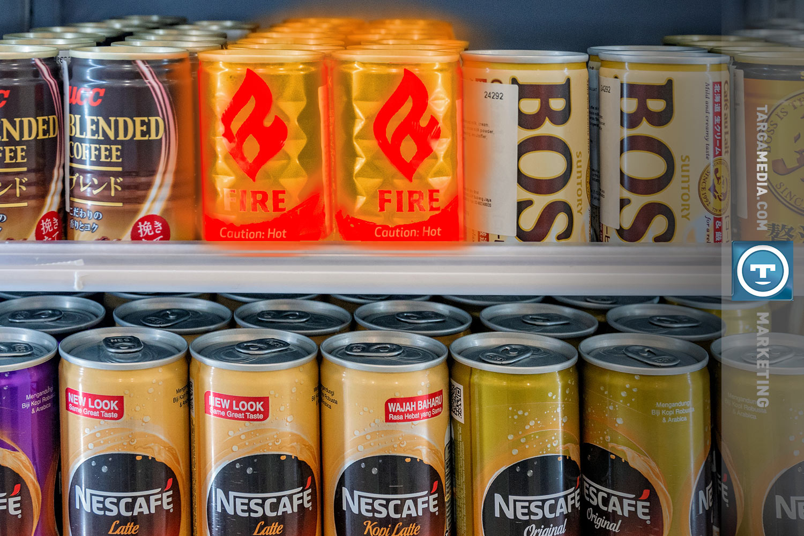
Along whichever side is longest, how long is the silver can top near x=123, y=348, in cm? I'd guess 5.3 cm.
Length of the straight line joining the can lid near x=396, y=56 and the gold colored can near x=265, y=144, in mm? Roughly 63 mm in a straight line.
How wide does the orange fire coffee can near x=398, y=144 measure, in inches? 2.0 in, roughly.
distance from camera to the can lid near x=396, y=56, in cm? I'd estimate 50.5 cm.
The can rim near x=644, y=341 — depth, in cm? Around 53.9 cm.
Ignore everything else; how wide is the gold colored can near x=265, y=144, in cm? I'd say 5.1 cm.
